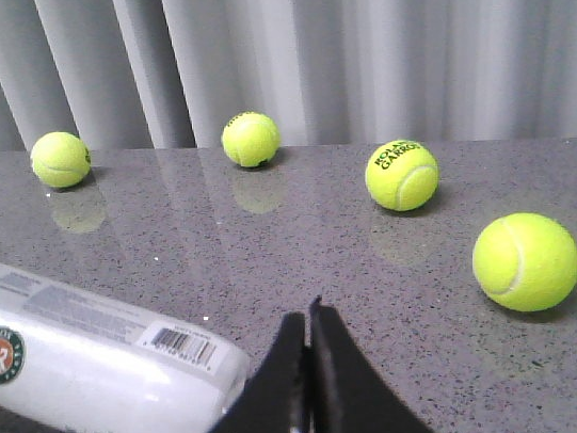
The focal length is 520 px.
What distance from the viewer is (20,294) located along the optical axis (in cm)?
30.7

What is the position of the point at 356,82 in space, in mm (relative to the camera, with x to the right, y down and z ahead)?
(87, -172, 668)

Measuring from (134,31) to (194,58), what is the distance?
0.264 ft

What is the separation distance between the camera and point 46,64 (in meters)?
0.76

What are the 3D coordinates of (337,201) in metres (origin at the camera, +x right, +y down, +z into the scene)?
(0.051, -0.016, 0.544)

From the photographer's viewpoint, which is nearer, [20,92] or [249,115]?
[249,115]

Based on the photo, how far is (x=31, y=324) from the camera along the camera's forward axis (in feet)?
0.94

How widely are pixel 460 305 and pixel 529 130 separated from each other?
13.97 inches

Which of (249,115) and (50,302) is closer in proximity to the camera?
(50,302)

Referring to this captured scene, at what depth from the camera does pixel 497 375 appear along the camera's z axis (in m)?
0.32

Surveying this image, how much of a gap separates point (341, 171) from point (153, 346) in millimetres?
375

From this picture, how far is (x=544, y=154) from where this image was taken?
1.891 feet

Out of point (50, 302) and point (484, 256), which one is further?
point (484, 256)

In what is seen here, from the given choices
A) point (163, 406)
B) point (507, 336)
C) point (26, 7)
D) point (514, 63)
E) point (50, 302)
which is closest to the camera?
point (163, 406)

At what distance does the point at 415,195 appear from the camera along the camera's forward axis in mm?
484

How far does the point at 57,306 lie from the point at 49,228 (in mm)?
302

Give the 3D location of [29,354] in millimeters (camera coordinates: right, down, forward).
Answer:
(-134, 71, 279)

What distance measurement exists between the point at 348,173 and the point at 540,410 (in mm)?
348

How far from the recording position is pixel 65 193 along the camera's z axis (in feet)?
2.13

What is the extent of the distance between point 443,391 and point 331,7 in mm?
474

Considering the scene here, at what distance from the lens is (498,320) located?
0.36 metres

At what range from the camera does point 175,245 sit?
1.669 feet

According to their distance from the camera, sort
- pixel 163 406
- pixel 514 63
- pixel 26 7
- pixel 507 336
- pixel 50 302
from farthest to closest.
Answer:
1. pixel 26 7
2. pixel 514 63
3. pixel 507 336
4. pixel 50 302
5. pixel 163 406
